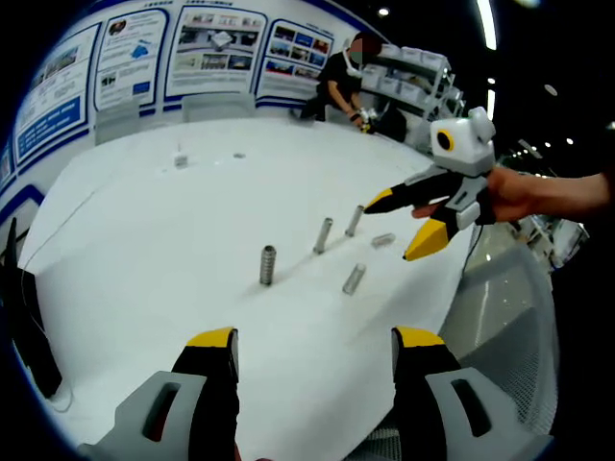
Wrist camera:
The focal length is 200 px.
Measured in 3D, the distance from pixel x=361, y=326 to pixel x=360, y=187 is 39.0 cm.
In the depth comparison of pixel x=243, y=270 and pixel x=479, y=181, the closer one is pixel x=479, y=181.
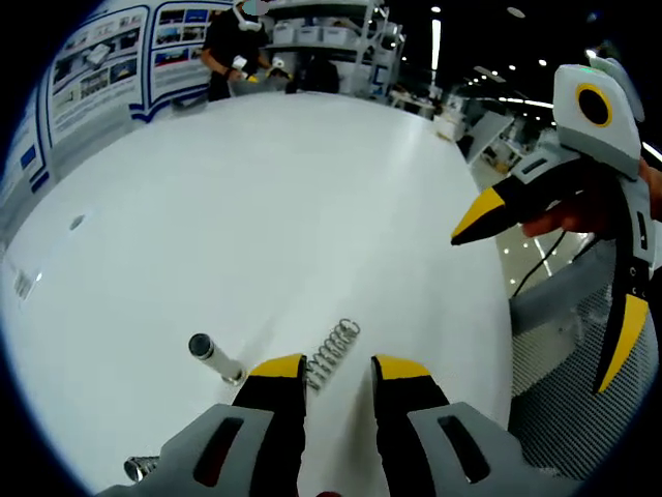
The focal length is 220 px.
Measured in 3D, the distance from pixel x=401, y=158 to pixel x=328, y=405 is 45.0 cm.
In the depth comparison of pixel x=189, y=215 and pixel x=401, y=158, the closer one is pixel x=189, y=215.
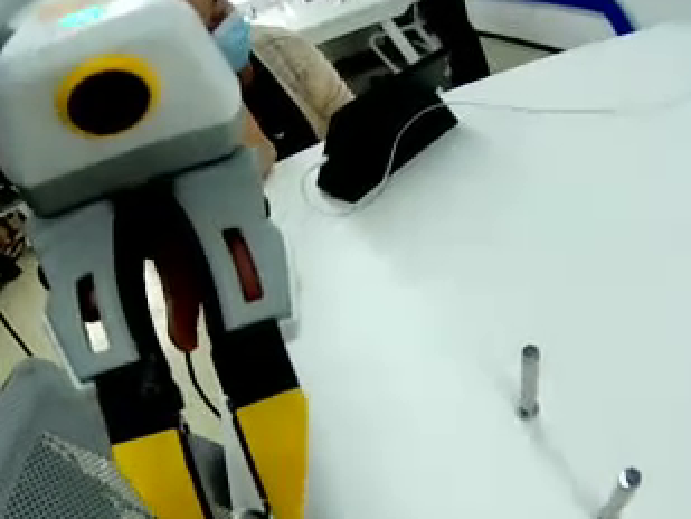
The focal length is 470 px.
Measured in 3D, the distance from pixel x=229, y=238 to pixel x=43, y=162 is 6.2 cm.
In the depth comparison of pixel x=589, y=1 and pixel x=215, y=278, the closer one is pixel x=215, y=278.
